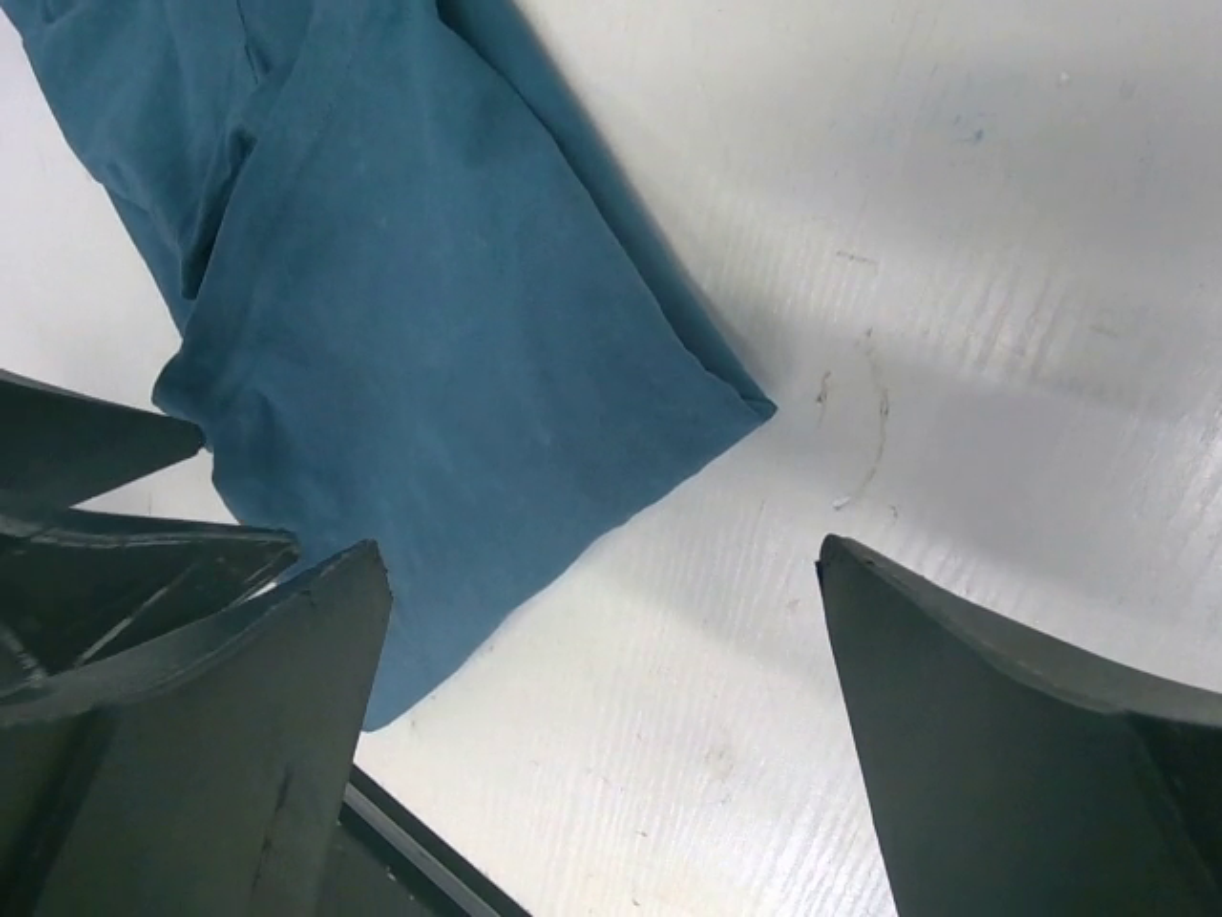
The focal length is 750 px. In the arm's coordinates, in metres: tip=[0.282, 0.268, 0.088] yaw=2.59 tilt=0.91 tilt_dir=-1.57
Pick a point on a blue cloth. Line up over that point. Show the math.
Blue cloth: pixel (430, 363)
Spot straight below the gripper: (766, 492)
Error right in the image ≈ -0.124 m
Error up in the image ≈ 0.036 m
Image right, in the arm's axes = (cos(yaw), sin(yaw)) = (cos(2.59), sin(2.59)) = (-0.852, 0.524)
Image up, in the arm's axes = (-sin(yaw), cos(yaw)) = (-0.524, -0.852)
Move = error right × image right + error up × image up = -0.124 × (-0.852, 0.524) + 0.036 × (-0.524, -0.852) = (0.087, -0.096) m
Goal = tip + move = (0.282, 0.268) + (0.087, -0.096) = (0.369, 0.172) m
Length of the move = √(0.087² + (-0.096)²) = 0.130 m
Already lined up (within 0.02 m)? 0.130 ≥ 0.02, so no
